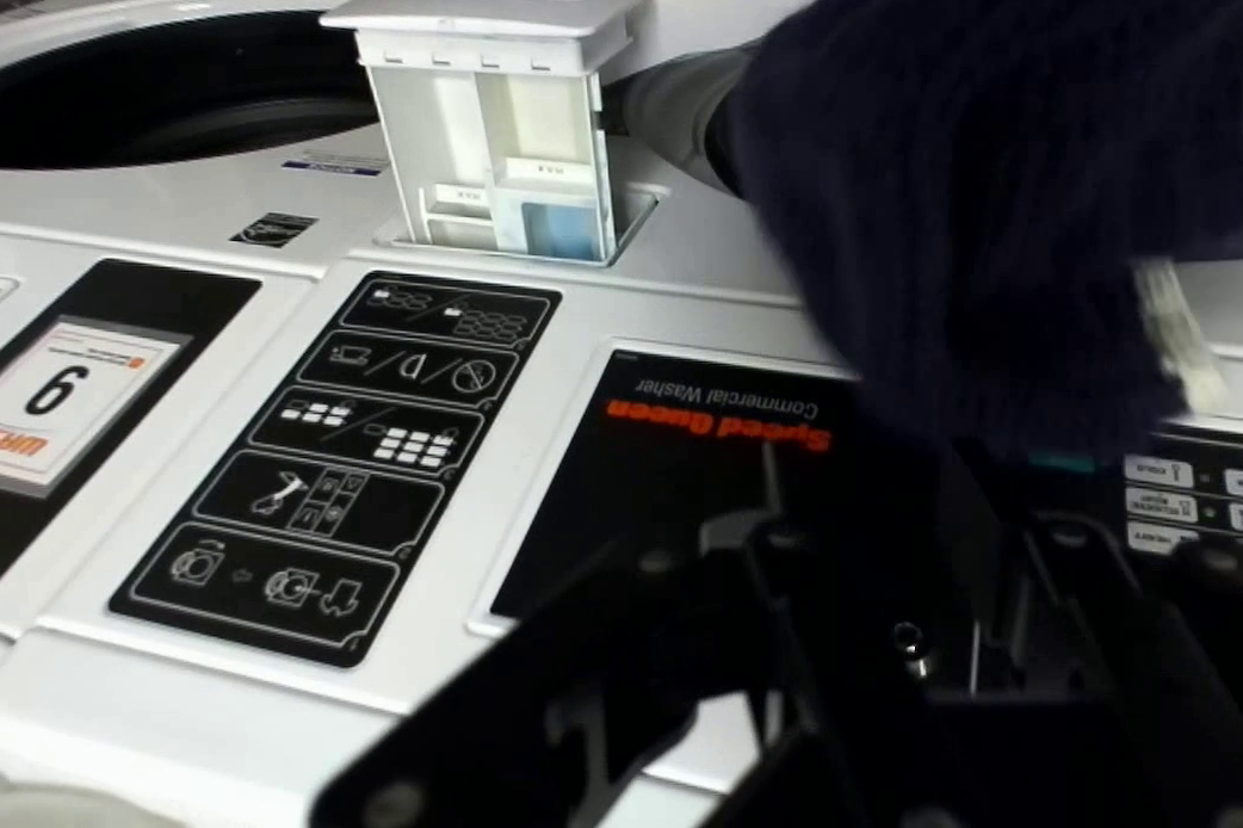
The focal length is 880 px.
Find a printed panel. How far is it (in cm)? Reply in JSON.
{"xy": [347, 464], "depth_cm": 36.5}
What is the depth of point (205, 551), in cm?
34.2
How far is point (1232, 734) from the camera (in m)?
0.080
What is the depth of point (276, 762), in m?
0.283
